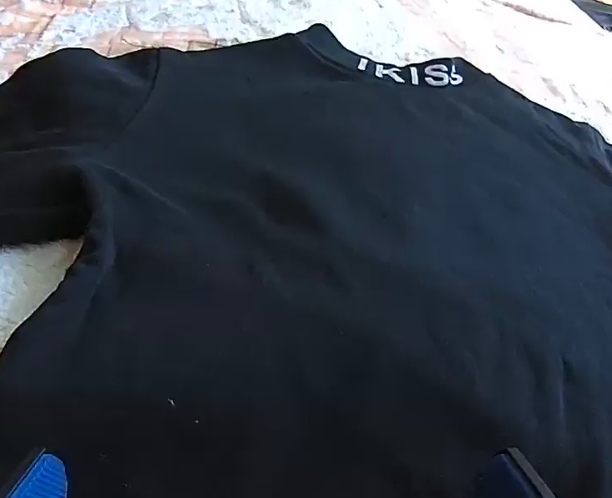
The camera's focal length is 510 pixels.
<question>I want to know how far the small black long-sleeved sweater at pixel 313,301 is from the camera. Measure in centimeters. Number only.</question>
<answer>21.3</answer>
<question>I'd like the distance from the camera to the spot at 560,186. Measure in centimeters. Number only.</question>
<answer>33.3</answer>
<question>In this picture, how far from the camera is the spot at 311,93, in centimeters? Number only.</question>
<answer>33.8</answer>
<question>Find the depth of the spot at 469,116. Measure in centimeters. Number only.</question>
<answer>36.5</answer>
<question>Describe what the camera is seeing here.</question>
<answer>A black long-sleeved top is spread out on a pale, patterned surface, with light-coloured lettering along its collar. The tips of two gripper fingers show at the bottom corners, and the one on the left has a bright blue part.</answer>
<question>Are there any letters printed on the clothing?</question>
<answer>Yes, near the collar.</answer>
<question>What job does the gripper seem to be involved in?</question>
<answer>It seems to be handling a piece of clothing that is laid out flat, perhaps to fold it.</answer>
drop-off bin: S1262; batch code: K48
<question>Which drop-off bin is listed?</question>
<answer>The drop-off bin listed is S1262.</answer>
